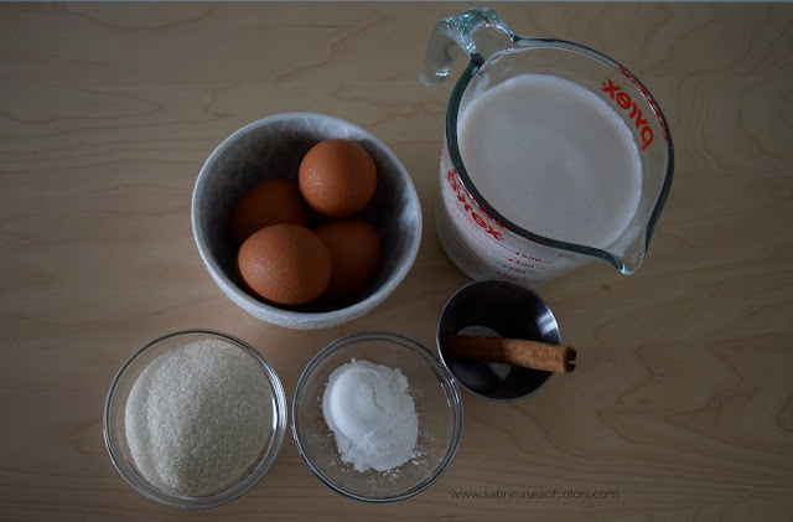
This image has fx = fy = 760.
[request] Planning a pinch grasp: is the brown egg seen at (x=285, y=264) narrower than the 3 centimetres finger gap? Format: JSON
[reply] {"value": false}
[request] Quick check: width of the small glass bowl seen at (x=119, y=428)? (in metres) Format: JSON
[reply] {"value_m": 0.109}
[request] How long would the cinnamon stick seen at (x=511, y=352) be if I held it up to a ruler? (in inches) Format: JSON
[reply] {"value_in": 3.1}
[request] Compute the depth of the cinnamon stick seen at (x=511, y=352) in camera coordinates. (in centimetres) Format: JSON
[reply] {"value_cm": 45.2}
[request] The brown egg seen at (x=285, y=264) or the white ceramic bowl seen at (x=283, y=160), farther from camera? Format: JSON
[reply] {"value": "white ceramic bowl"}
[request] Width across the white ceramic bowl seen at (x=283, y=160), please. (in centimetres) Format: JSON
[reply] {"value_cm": 14.0}
